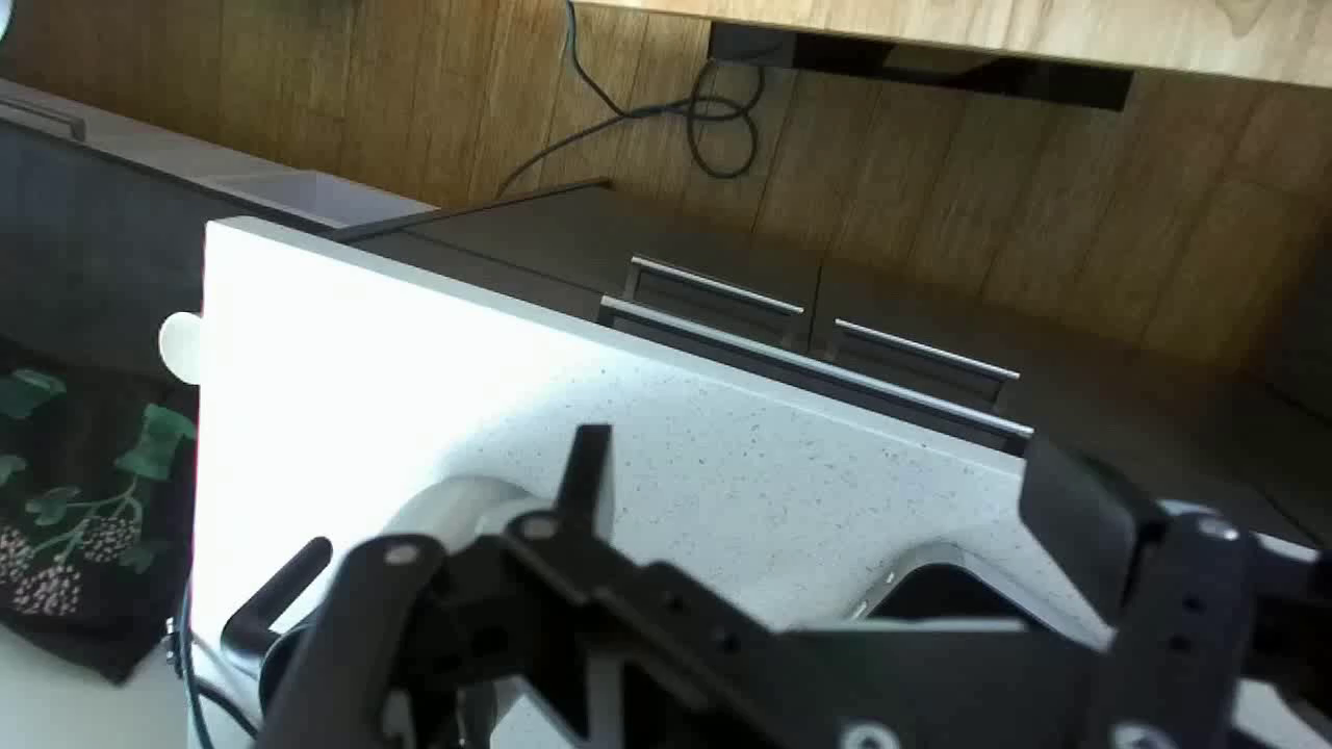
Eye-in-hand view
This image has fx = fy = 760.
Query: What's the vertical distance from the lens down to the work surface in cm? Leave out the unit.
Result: 47.7
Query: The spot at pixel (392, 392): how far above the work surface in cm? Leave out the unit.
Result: 0.0
